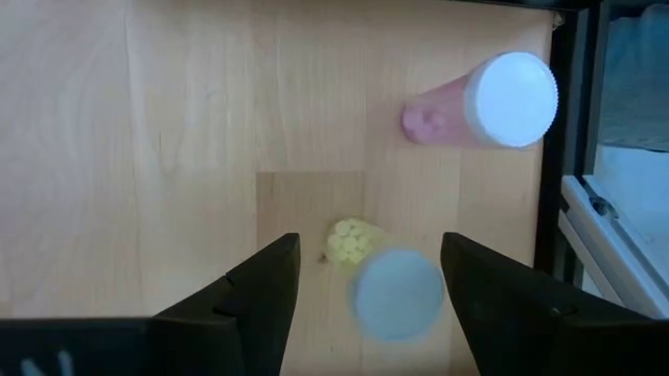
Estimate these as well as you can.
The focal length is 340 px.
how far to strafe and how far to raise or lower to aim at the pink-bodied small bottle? 1 in to the right, then 2 in up
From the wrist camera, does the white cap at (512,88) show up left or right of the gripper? Right
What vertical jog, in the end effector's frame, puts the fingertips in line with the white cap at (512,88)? 2 in up
